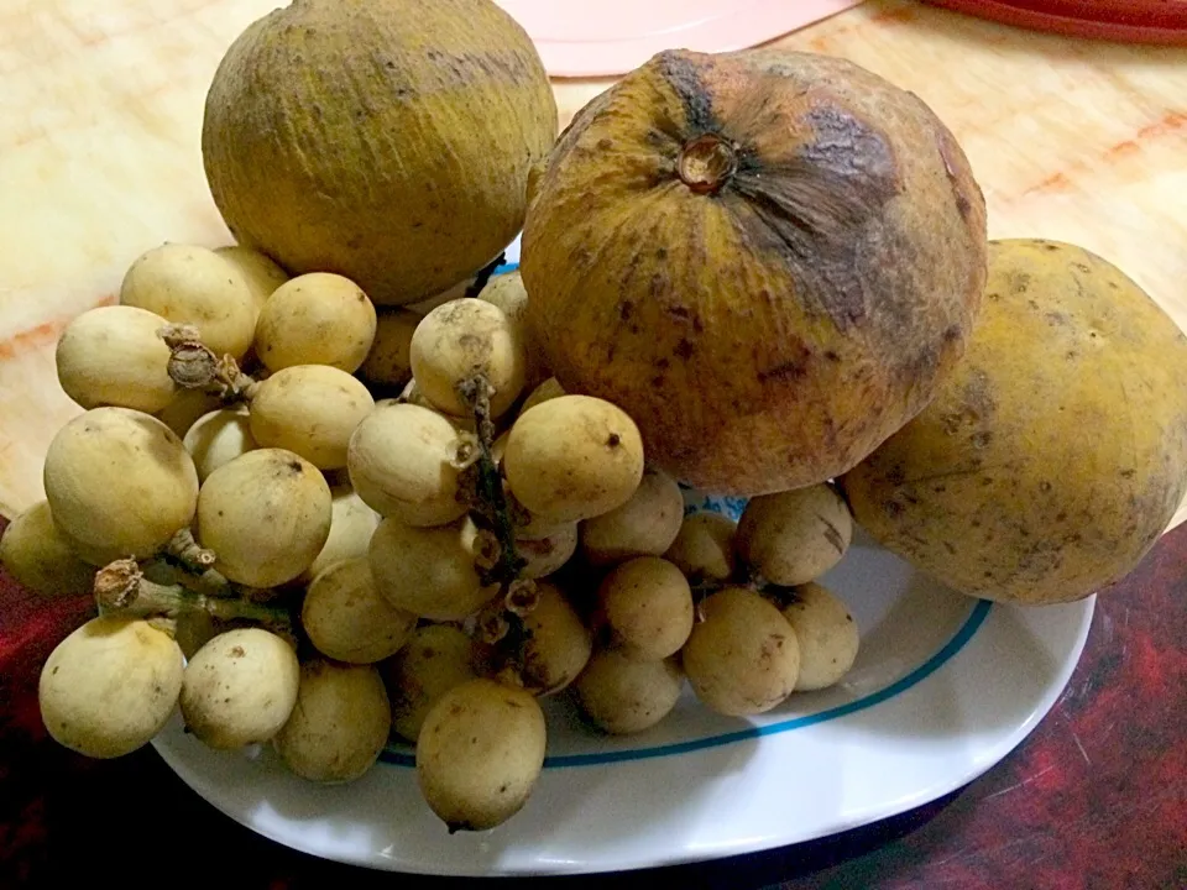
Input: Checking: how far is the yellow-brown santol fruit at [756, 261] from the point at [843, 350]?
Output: about 26mm
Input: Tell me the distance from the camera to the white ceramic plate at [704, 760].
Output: about 358mm
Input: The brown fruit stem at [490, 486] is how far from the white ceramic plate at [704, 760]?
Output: about 102mm
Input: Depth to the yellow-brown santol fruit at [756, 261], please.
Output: about 307mm
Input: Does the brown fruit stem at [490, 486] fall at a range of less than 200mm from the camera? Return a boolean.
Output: false
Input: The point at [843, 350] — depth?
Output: about 313mm
